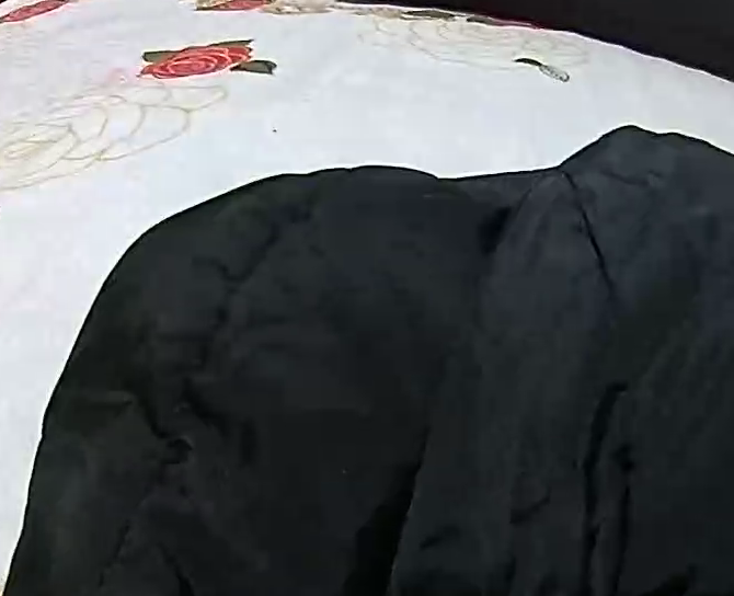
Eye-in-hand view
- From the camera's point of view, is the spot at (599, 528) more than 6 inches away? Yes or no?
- no
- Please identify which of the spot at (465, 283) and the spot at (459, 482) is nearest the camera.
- the spot at (459, 482)
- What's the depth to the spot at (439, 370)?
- 4.9 inches
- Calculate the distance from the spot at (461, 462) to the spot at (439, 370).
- 0.8 inches
